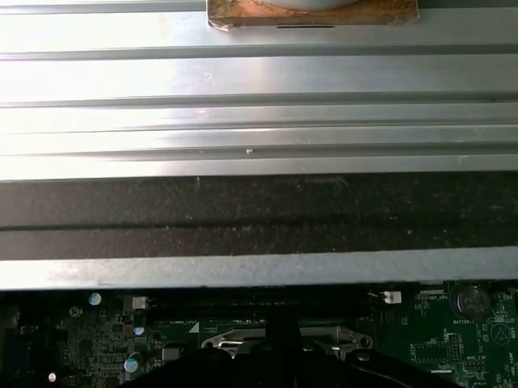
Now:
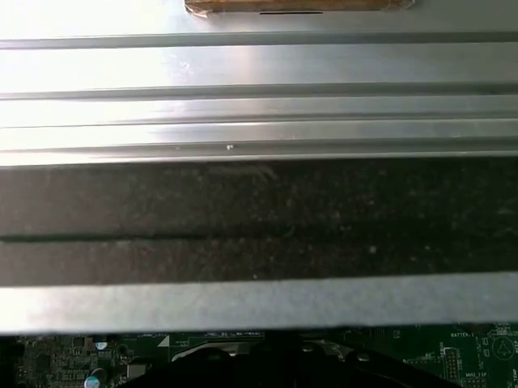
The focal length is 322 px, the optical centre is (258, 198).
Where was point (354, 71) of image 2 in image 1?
[365, 81]
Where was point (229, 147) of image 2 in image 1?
[248, 151]
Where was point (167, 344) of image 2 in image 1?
[197, 330]
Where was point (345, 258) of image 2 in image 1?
[391, 237]
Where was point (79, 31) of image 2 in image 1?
[110, 44]
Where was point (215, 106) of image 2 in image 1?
[236, 113]
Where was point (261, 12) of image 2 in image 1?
[278, 26]
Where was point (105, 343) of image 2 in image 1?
[142, 329]
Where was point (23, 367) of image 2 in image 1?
[68, 351]
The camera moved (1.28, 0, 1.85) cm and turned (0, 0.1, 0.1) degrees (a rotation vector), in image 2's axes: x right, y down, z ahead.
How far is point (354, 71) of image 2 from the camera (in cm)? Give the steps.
Same point in image 1: (365, 81)
Lens distortion: small
Corrected for the turn = (365, 81) rotated by (0, -0.1, -0.1) degrees = (364, 81)
Shift in x = 364 − 354 = 10 px
Pixels from centre = 364 − 258 = 106 px
Depth = (focal length × move right − pixels from centre × move ahead) / shift = (322 × 1.28 − 106 × 1.85) / 10 = (412.16 − 196.1) / 10 = 216.06 / 10 = 21.6 cm
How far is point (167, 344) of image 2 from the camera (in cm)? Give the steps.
Same point in image 1: (197, 330)
Lens distortion: small
Corrected for the turn = (197, 330) rotated by (0, -0.1, -0.1) degrees = (197, 330)
Shift in x = 197 − 167 = 30 px
Pixels from centre = 197 − 258 = -61 px
Depth = (focal length × move right − pixels from centre × move ahead) / shift = (322 × 1.28 − (-61) × 1.85) / 30 = (412.16 − (-112.85)) / 30 = 525.01 / 30 = 17.5 cm
